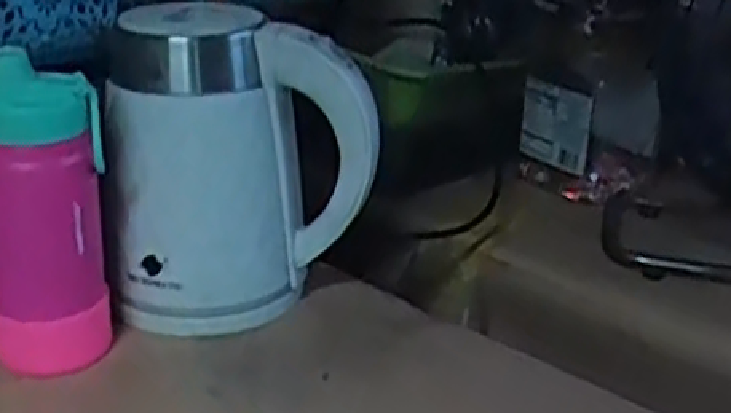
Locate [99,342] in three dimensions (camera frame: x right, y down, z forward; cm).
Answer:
(-18.8, 9.6, 69.5)

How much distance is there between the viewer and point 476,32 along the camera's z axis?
1.03 m

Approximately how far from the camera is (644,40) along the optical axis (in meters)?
0.91

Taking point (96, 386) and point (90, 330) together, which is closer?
point (96, 386)

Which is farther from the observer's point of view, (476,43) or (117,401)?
(476,43)

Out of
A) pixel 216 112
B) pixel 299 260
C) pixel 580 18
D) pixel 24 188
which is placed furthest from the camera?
pixel 580 18

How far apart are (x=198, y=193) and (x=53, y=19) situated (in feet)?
0.59

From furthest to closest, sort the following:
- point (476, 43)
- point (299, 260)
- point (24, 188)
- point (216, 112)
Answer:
point (476, 43) → point (299, 260) → point (216, 112) → point (24, 188)

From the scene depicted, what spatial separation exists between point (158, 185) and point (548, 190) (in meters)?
0.48

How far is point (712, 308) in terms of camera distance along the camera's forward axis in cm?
77.3

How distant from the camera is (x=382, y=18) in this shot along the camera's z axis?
1160 millimetres

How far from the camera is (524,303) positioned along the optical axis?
87.6 cm

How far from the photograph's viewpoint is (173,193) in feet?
2.21

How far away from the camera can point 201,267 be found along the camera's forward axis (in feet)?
2.25

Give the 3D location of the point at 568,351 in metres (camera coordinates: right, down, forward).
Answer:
(0.182, 0.130, 0.882)

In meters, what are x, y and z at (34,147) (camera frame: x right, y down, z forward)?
(-0.202, -0.036, 0.596)

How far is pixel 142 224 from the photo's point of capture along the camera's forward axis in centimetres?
68.4

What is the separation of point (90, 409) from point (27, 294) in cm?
8.5

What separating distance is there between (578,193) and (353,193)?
37.4cm

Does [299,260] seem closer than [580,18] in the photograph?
Yes

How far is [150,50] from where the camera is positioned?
0.67 meters

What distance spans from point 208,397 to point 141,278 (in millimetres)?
114

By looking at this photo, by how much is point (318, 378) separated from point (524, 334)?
310mm
